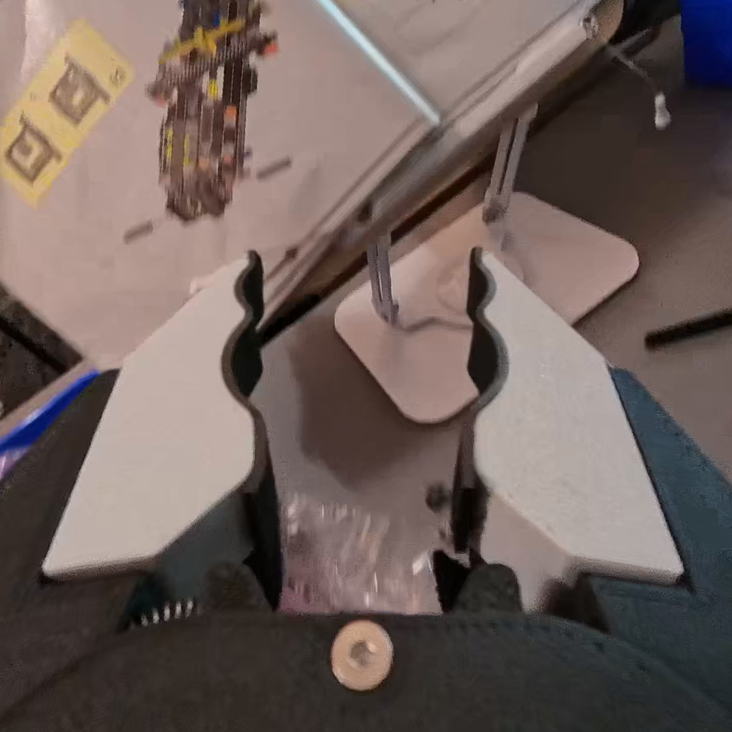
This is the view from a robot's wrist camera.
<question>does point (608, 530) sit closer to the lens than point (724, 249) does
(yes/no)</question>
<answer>Yes.</answer>
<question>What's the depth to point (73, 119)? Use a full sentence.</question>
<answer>The distance from the camera to point (73, 119) is 23.4 centimetres.</answer>
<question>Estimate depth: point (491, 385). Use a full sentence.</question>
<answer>In camera coordinates, point (491, 385) has a depth of 9.7 centimetres.</answer>
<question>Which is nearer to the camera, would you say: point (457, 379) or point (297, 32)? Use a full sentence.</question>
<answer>Of point (297, 32) and point (457, 379), the one nearer the lens is point (297, 32).</answer>
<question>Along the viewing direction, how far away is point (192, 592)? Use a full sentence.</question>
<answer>In camera coordinates, point (192, 592) has a depth of 7.1 centimetres.</answer>
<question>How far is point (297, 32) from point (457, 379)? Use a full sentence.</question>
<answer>The distance of point (297, 32) from point (457, 379) is about 25.3 centimetres.</answer>
